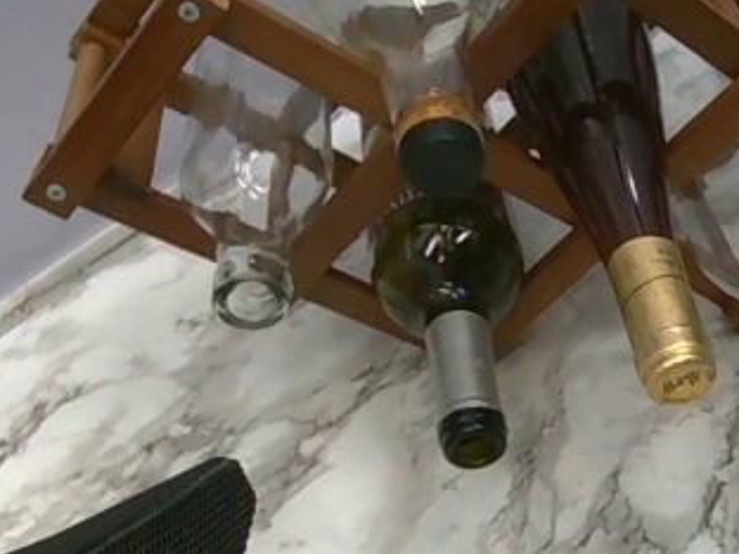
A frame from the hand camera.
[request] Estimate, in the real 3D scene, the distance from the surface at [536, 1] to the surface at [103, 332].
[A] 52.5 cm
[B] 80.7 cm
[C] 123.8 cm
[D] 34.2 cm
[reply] [D]
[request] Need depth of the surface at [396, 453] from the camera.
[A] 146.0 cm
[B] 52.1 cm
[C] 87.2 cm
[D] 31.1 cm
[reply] [B]
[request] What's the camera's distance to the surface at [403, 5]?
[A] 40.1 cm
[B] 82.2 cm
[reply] [A]
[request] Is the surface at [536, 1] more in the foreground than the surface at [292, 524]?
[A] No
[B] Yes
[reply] [B]
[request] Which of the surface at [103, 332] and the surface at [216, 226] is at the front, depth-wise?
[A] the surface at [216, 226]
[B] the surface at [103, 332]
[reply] [A]
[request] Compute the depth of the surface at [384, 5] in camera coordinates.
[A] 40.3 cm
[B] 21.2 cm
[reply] [A]
